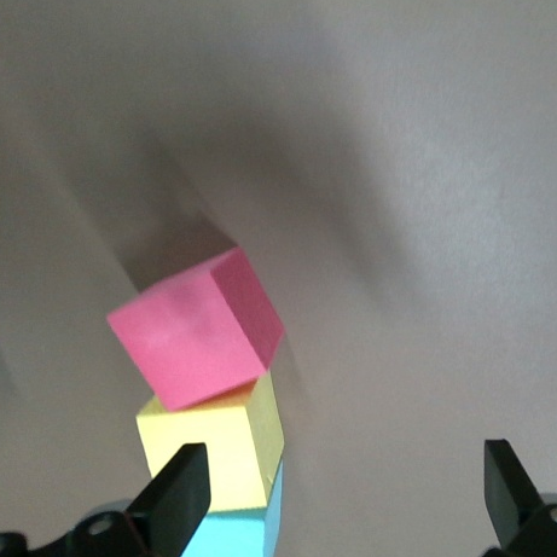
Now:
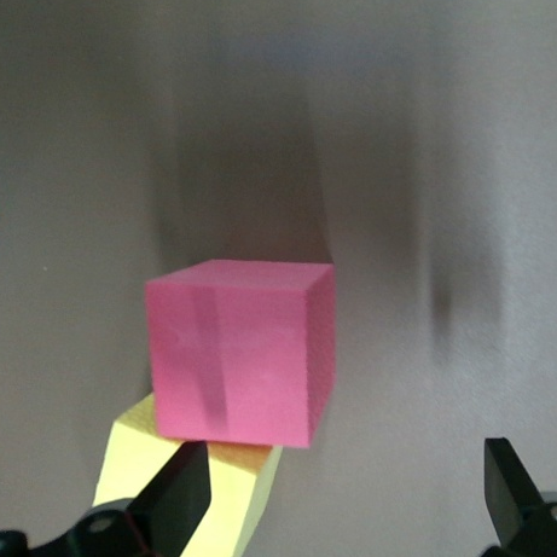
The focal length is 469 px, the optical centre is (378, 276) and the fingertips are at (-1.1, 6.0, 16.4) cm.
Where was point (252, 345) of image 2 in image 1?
[196, 323]
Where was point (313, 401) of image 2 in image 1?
[256, 341]
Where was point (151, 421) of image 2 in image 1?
[162, 407]
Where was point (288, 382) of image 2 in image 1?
[231, 337]
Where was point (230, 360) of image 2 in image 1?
[187, 340]
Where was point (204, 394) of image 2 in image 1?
[183, 370]
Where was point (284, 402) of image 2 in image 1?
[235, 351]
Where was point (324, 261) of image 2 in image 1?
[231, 246]
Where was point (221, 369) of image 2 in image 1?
[185, 348]
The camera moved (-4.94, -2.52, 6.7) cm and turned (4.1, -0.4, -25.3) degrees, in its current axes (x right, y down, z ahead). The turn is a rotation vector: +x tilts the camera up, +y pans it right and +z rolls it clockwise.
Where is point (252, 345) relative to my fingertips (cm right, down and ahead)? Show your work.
Same point in image 1: (196, 323)
Lens distortion: small
Without the rotation = (196, 323) rotated by (-4.1, 0.4, 25.3) degrees = (189, 274)
Disparity in y = 274 - 345 = -71 px
Pixels from centre = 274 - 276 = -2 px
Depth = (focal length * move down - pixels from centre * move ahead) / disparity = (469 * (-2.52) - (-2) * 6.7) / (-71) = (-1181.88 - (-13.4)) / (-71) = -1168.48 / (-71) = 16.5 cm
Right of the camera = (x - centre x) * depth / focal length = (252 - 378) * 16.5 / 469 = -4.4 cm
Down from the camera = (y - centre y) * depth / focal length = (345 - 276) * 16.5 / 469 = 2.4 cm
From the fingertips = (right, down, depth) - fingertips = (-4.4, 2.4, 16.5) - (-1.1, 6.0, 16.4) = (-3.3, -3.6, 0.1) cm
Would closing now pinch that exact spot? no
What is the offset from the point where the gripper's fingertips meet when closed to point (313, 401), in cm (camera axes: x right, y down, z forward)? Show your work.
Same point in image 1: (256, 341)
Lens distortion: small
Without the rotation = (256, 341) rotated by (-4.1, 0.4, 25.3) degrees = (235, 316)
Disparity in y = 316 - 401 = -85 px
Pixels from centre = 316 - 276 = 40 px
Depth = (focal length * move down - pixels from centre * move ahead) / disparity = (469 * (-2.52) - 40 * 6.7) / (-85) = (-1181.88 - 268) / (-85) = -1449.88 / (-85) = 17.1 cm
Right of the camera = (x - centre x) * depth / focal length = (313 - 378) * 17.1 / 469 = -2.4 cm
Down from the camera = (y - centre y) * depth / focal length = (401 - 276) * 17.1 / 469 = 4.6 cm
From the fingertips = (right, down, depth) - fingertips = (-2.4, 4.6, 17.1) - (-1.1, 6.0, 16.4) = (-1.3, -1.4, 0.7) cm
Would closing now pinch that exact spot? maybe
